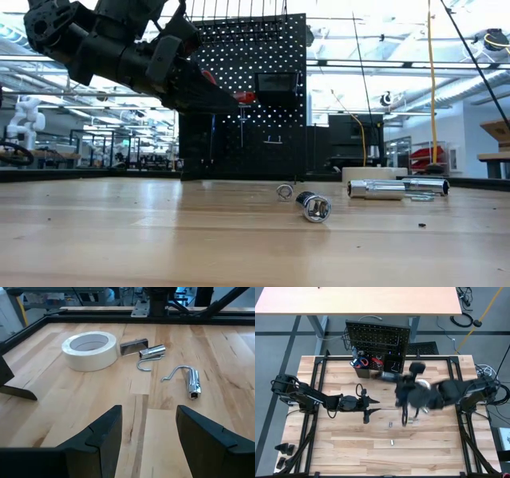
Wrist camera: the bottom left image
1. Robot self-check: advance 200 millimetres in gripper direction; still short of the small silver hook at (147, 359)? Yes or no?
yes
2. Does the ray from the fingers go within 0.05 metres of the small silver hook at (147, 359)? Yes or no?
yes
